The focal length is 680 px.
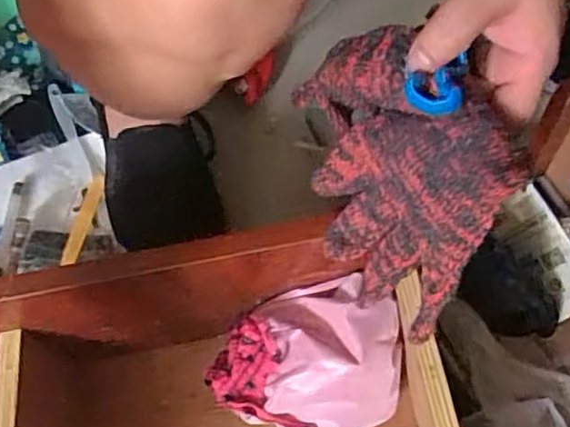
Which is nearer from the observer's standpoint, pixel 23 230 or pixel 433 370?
pixel 433 370

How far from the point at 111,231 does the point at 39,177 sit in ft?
0.281

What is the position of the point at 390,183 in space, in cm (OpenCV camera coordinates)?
(5.4, -1.6, 35.2)

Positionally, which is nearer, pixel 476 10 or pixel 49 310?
pixel 476 10

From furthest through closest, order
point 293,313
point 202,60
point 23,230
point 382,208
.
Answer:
point 23,230 > point 293,313 > point 382,208 > point 202,60

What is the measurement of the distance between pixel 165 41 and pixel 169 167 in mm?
356

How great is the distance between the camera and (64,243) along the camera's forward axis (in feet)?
1.897

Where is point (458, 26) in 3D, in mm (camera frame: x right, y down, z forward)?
(83, -89, 324)

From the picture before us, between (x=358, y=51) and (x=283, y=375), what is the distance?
0.652ft

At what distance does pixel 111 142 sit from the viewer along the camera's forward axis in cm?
59.1

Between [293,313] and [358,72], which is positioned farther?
[293,313]

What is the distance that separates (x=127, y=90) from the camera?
11.68 inches

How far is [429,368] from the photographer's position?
1.304 ft

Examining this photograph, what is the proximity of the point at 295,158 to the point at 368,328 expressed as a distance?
0.932 ft

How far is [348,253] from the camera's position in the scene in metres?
0.377

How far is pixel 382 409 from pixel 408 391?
0.037 meters

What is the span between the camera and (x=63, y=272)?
1.349ft

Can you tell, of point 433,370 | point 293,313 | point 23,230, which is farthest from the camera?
point 23,230

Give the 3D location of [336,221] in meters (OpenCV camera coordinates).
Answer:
(0.029, 0.004, 0.389)

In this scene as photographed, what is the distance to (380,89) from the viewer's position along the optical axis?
1.161 feet

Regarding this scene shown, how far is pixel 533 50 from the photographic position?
0.333 meters

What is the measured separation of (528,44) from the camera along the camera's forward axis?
33.2 cm

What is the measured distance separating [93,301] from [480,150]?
0.859 ft
